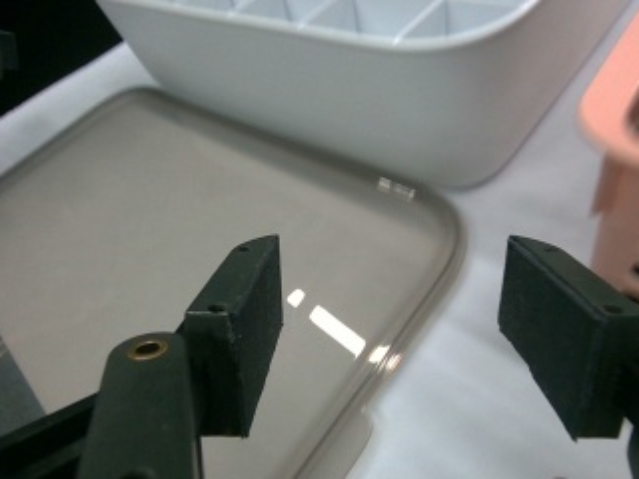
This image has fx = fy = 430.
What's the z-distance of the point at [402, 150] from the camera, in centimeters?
~19 centimeters
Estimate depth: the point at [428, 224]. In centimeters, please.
~19 centimeters
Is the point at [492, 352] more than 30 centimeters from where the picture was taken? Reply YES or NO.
NO
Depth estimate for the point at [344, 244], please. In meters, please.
~0.20 meters
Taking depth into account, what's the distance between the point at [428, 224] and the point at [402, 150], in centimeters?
~4 centimeters
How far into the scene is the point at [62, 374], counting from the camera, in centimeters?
~20 centimeters
